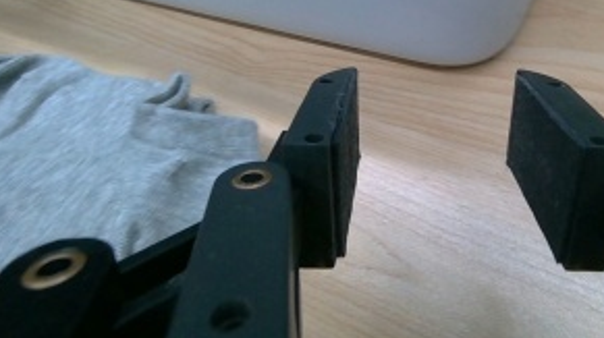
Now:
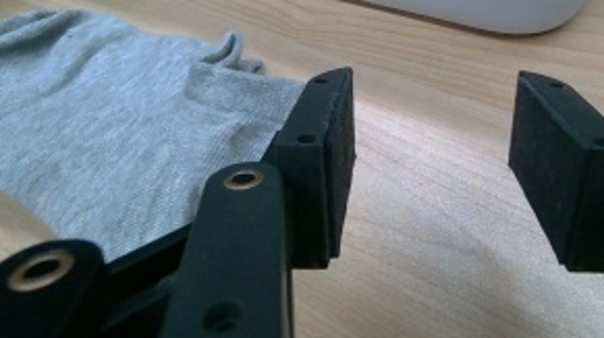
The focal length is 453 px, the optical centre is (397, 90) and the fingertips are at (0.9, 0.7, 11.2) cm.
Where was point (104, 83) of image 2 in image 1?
[56, 126]
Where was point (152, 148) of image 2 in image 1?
[97, 187]
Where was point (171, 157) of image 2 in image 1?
[115, 195]
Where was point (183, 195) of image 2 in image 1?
[122, 232]
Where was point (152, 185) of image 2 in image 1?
[94, 223]
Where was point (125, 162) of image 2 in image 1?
[71, 202]
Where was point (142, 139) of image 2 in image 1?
[88, 179]
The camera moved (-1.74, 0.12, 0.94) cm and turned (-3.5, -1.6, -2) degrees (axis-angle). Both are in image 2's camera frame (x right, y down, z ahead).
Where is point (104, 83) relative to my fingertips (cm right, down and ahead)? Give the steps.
Same point in image 1: (56, 126)
Lens distortion: small
With the camera's turn undone = (56, 126) rotated by (3.5, 1.6, 2) degrees = (76, 86)
Shift in x = 76 - 104 = -28 px
Pixels from centre = 76 - 397 = -321 px
Depth = (focal length * move right - pixels from centre * move ahead) / shift = (453 * (-1.74) - (-321) * 0.94) / (-28) = (-788.22 - (-301.74)) / (-28) = -486.48 / (-28) = 17.4 cm
Right of the camera = (x - centre x) * depth / focal length = (104 - 397) * 17.4 / 453 = -11.3 cm
Down from the camera = (y - centre y) * depth / focal length = (83 - 90) * 17.4 / 453 = -0.3 cm
From the fingertips = (right, down, depth) - fingertips = (-11.3, -0.3, 17.4) - (0.9, 0.7, 11.2) = (-12.2, -1.0, 6.2) cm
Between the fingers? no
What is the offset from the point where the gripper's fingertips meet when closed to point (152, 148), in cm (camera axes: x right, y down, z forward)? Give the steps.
Same point in image 1: (97, 187)
Lens distortion: small
With the camera's turn undone = (97, 187) rotated by (3.5, 1.6, 2) degrees = (115, 147)
Shift in x = 115 - 152 = -37 px
Pixels from centre = 115 - 397 = -282 px
Depth = (focal length * move right - pixels from centre * move ahead) / shift = (453 * (-1.74) - (-282) * 0.94) / (-37) = (-788.22 - (-265.08)) / (-37) = -523.14 / (-37) = 14.1 cm
Right of the camera = (x - centre x) * depth / focal length = (152 - 397) * 14.1 / 453 = -7.6 cm
Down from the camera = (y - centre y) * depth / focal length = (148 - 90) * 14.1 / 453 = 1.8 cm
From the fingertips = (right, down, depth) - fingertips = (-7.6, 1.8, 14.1) - (0.9, 0.7, 11.2) = (-8.5, 1.1, 2.9) cm
Between the fingers? no
